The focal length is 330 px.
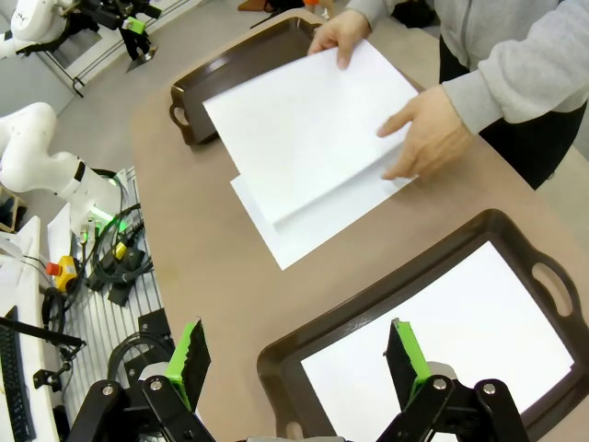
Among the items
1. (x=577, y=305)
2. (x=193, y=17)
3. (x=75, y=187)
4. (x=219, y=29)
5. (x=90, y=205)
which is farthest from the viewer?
(x=193, y=17)

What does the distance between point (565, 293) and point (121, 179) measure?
1.113m

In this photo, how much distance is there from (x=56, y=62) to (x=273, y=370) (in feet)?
14.289

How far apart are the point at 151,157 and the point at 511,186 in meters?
0.720

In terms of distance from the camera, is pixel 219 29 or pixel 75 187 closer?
pixel 75 187

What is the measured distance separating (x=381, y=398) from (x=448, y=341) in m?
0.108

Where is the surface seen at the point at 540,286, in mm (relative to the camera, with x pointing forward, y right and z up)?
(346, 319, -75)

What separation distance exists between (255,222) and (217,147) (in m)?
0.207

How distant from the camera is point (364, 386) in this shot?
37.2 centimetres

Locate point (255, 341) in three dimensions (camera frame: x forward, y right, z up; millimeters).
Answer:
(448, -58, -158)

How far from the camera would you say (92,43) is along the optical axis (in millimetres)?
3000

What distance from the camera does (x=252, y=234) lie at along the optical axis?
527mm

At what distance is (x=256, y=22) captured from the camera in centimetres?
256.9

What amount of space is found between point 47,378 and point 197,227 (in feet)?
2.090

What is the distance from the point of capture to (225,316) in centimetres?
47.8

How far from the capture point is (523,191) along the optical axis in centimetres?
41.4

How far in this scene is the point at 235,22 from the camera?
2698mm

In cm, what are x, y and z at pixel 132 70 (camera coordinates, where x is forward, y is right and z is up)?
(297.9, -176.2, 169.9)

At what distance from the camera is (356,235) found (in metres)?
0.470

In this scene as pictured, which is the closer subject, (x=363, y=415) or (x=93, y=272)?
(x=363, y=415)

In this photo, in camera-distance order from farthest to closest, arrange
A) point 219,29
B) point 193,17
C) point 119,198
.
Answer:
point 193,17
point 219,29
point 119,198

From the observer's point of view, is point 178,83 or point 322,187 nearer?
point 322,187

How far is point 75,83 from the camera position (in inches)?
126.91
